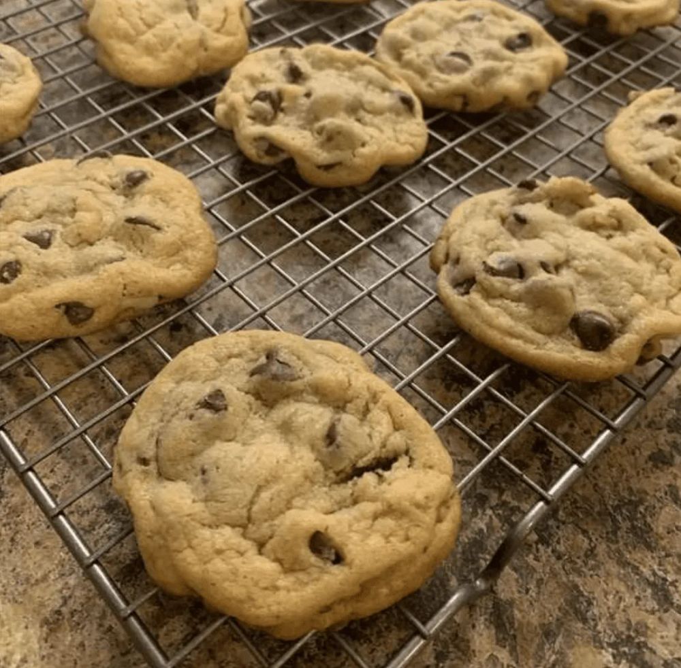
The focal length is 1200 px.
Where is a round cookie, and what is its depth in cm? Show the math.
Pixel: (285, 483)
Edges: (127, 423), (451, 545)
Size in the image = √((451 − 127)² + (545 − 423)²) = 346 px
True size ≈ 7.5 cm
Depth = focal length × true size ÷ size in the image = 1200 × 7.5 ÷ 346 = 26.0 cm
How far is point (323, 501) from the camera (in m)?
0.258
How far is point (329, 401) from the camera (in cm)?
27.6
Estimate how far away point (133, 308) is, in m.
0.303
